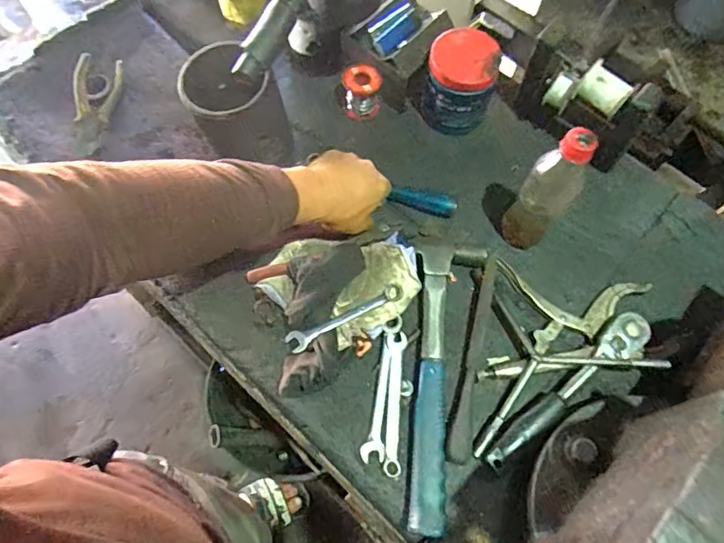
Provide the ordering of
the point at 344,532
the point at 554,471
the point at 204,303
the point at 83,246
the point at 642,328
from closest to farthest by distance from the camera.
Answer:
the point at 83,246 < the point at 554,471 < the point at 642,328 < the point at 204,303 < the point at 344,532

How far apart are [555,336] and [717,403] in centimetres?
20.4

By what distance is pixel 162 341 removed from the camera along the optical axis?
129.3cm

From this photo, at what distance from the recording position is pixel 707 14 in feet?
5.71

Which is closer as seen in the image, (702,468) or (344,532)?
(702,468)

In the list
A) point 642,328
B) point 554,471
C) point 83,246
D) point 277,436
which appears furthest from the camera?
point 277,436

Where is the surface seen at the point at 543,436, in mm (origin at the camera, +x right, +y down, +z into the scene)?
(192, 174, 536)

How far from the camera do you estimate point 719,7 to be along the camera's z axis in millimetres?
1728

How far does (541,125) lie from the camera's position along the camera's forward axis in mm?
685

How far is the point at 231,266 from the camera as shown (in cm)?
62.7

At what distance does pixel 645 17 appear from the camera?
180.0 cm

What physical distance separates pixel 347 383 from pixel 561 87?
1.485 feet

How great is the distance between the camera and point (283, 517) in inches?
45.75

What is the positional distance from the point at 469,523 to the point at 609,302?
30.4cm

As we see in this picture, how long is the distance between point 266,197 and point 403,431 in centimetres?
29.1

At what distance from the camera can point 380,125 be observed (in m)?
0.73

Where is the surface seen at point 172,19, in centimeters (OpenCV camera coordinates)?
(-27.9, -37.1, 75.8)

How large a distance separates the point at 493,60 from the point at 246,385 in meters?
0.49

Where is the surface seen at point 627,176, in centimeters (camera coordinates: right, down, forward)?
(35.8, -12.9, 68.2)

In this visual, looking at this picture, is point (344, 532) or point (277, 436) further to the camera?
point (344, 532)

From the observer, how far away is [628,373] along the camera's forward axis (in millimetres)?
575

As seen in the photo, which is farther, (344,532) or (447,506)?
(344,532)

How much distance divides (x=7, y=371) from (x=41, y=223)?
1115mm
